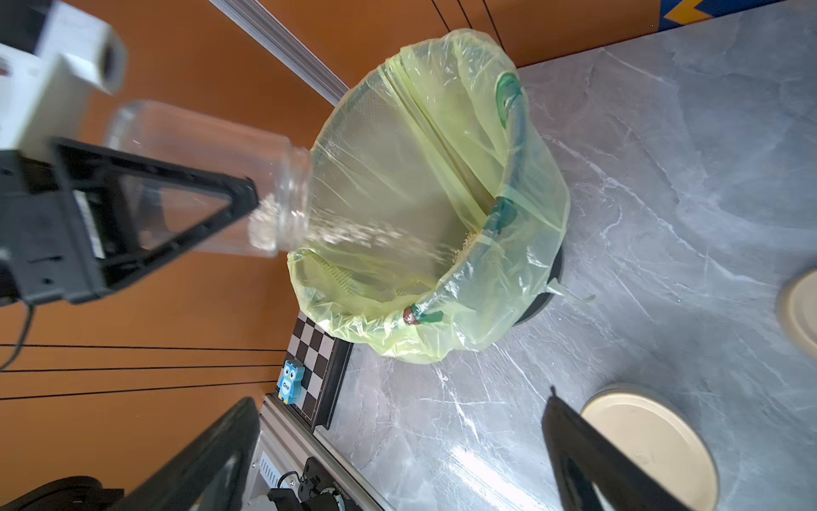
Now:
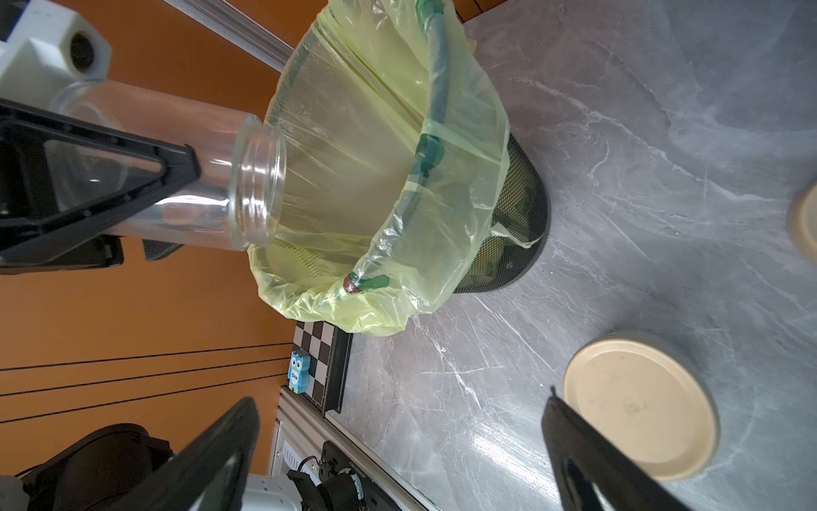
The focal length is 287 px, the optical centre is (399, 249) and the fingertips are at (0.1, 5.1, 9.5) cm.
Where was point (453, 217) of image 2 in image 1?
[511, 269]
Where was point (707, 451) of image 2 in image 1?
[708, 506]
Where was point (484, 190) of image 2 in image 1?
[541, 250]
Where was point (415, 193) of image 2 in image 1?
[488, 246]
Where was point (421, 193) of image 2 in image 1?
[492, 247]
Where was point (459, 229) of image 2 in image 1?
[514, 280]
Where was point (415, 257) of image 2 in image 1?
[476, 301]
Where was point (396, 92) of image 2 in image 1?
[444, 136]
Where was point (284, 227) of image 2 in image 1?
[321, 244]
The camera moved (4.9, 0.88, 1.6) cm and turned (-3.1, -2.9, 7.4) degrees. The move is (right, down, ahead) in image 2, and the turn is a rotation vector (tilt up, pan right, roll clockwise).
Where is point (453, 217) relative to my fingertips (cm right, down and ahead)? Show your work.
Same point in image 1: (511, 269)
Lens distortion: small
Corrected for the turn = (511, 269) rotated by (3.1, 2.9, -7.4) degrees = (529, 238)
Disparity in x = 529 - 453 = 76 px
Pixels from centre = 529 - 399 = 130 px
Depth = (focal length * move right - pixels from centre * move ahead) / disparity = (287 * 4.9 - 130 * 1.6) / 76 = (1406.3 - 208) / 76 = 1198.3 / 76 = 15.8 cm
Right of the camera = (x - centre x) * depth / focal length = (453 - 399) * 15.8 / 287 = 3.0 cm
Down from the camera = (y - centre y) * depth / focal length = (217 - 249) * 15.8 / 287 = -1.8 cm
From the fingertips = (right, down, depth) - fingertips = (3.0, -1.8, 15.8) - (0.1, 5.1, 9.5) = (2.9, -6.9, 6.3) cm
Is that point where the fingertips would close? no
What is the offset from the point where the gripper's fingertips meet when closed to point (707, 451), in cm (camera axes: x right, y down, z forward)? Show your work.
Same point in image 1: (708, 506)
Lens distortion: small
Corrected for the turn = (708, 506) rotated by (3.1, 2.9, -7.4) degrees = (757, 451)
Disparity in x = 757 - 707 = 50 px
Pixels from centre = 757 - 399 = 358 px
Depth = (focal length * move right - pixels from centre * move ahead) / disparity = (287 * 4.9 - 358 * 1.6) / 50 = (1406.3 - 572.8) / 50 = 833.5 / 50 = 16.7 cm
Right of the camera ≈ 18.0 cm
Down from the camera ≈ 11.0 cm
From the fingertips = (right, down, depth) - fingertips = (18.0, 11.0, 16.7) - (0.1, 5.1, 9.5) = (17.9, 5.9, 7.2) cm
Is that point where the fingertips would close? no
